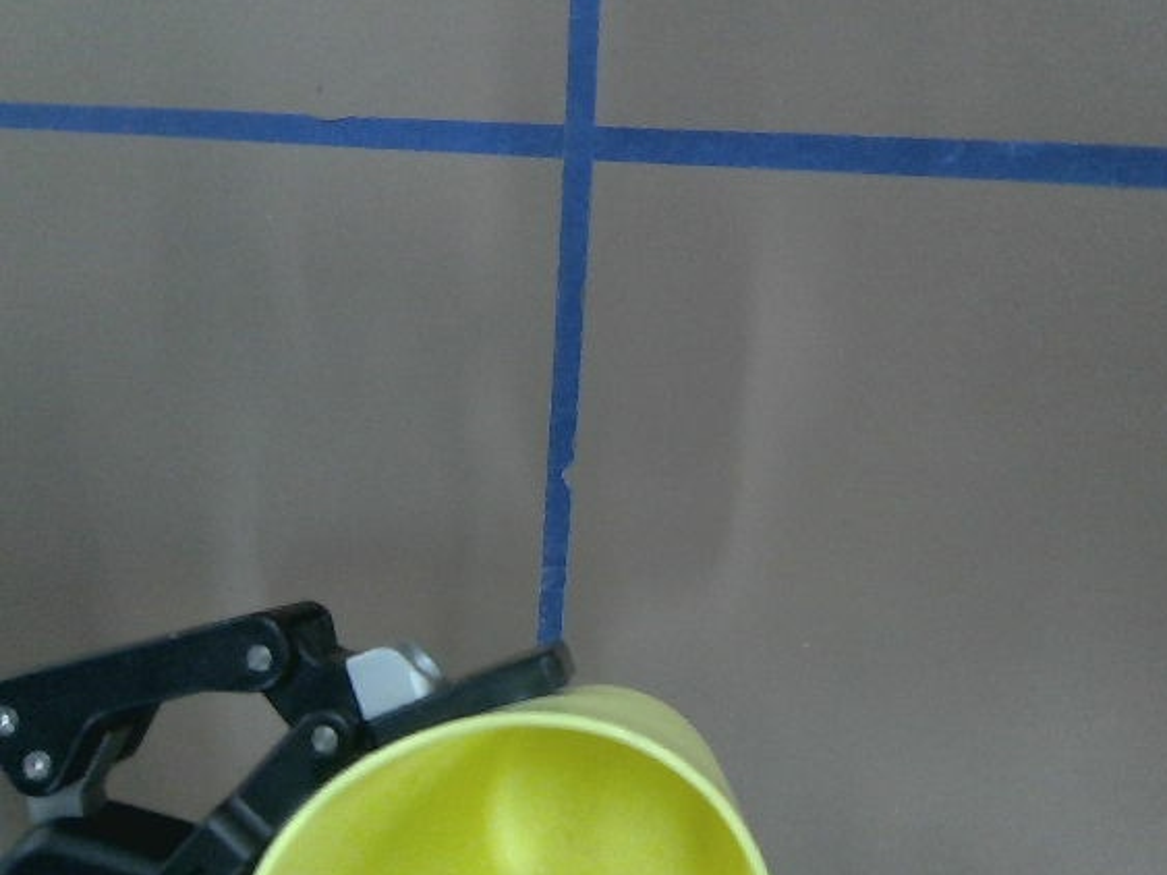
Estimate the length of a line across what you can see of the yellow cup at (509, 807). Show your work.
Physical size ≈ 7.0 cm
Endpoints: (303, 807), (734, 807)
Size in the image = 734 - 303 = 431 px
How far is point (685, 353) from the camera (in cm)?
29.0
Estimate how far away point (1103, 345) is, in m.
0.247
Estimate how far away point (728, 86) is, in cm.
27.2
